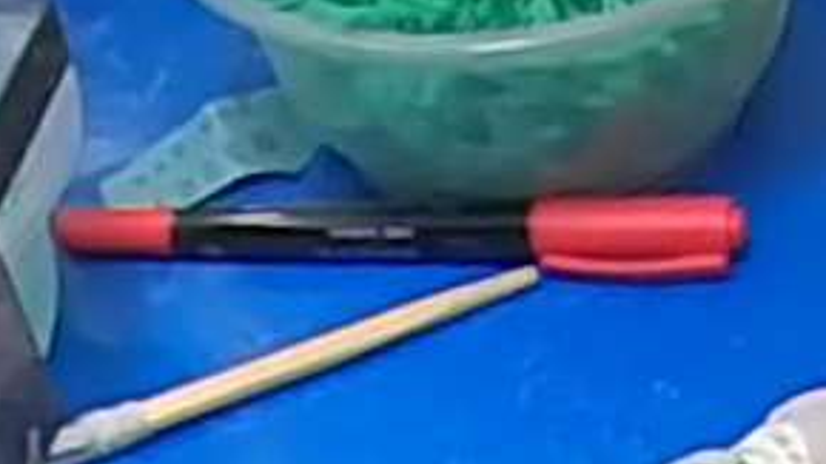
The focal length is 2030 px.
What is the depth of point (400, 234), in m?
0.399
